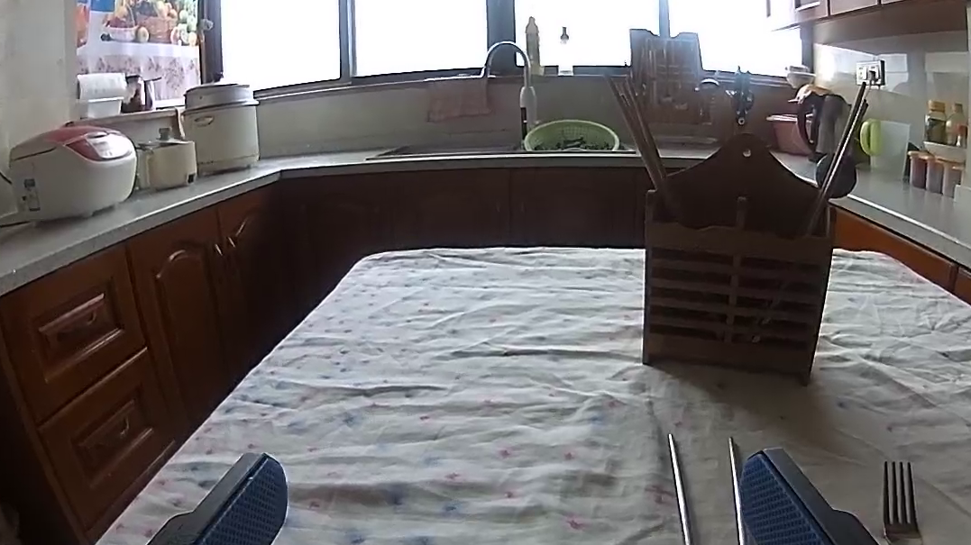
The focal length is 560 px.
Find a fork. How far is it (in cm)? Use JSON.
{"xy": [897, 497], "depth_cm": 24.9}
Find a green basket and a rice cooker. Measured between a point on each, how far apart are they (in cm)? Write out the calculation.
Green basket: at (597, 131), depth ≈ 177.6 cm
Rice cooker: at (71, 172), depth ≈ 92.8 cm
Offset in the image plane ≈ 128.5 cm
Depth offset = 177.6 − 92.8 = 84.8 cm
Distance = √(offset in the image plane² + depth offset²) = √(128.5² + 84.8²) = 154.0 cm
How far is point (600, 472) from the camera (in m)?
0.307
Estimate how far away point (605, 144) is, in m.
1.750
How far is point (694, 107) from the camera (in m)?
1.777
